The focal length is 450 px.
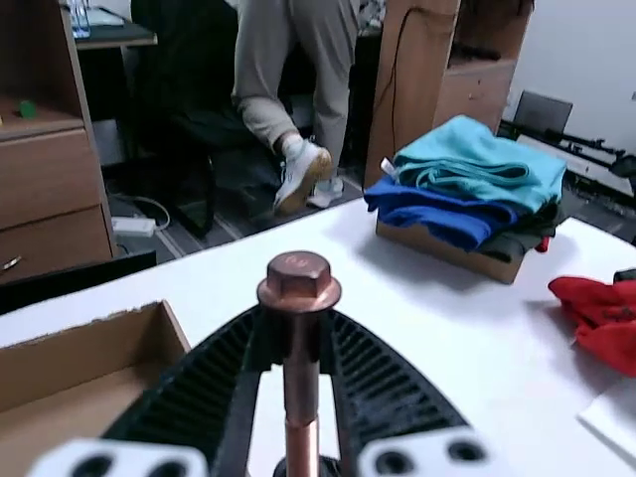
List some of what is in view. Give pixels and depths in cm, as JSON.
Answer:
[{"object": "copper bolt", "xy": [299, 288], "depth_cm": 11.7}]

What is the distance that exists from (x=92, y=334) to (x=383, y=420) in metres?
0.247

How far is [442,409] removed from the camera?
85 mm

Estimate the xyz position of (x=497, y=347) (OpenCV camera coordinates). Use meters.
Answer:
(0.147, 0.089, 0.355)

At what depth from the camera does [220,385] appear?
0.311ft

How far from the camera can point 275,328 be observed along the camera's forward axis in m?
0.121

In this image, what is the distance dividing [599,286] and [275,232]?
28.0 cm

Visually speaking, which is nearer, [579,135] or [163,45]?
[163,45]

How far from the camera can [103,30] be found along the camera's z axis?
1.101 m

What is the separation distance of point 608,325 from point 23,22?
1.053 meters

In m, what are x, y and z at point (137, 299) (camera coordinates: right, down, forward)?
(-0.137, 0.053, 0.360)

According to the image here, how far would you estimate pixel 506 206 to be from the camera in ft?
1.257

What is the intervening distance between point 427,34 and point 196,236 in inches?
35.39

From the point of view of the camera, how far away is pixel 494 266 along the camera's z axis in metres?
0.414

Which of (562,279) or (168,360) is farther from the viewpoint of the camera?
(562,279)

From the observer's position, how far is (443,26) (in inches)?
50.22

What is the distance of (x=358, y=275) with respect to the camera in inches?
16.11

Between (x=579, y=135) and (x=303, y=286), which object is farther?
(x=579, y=135)
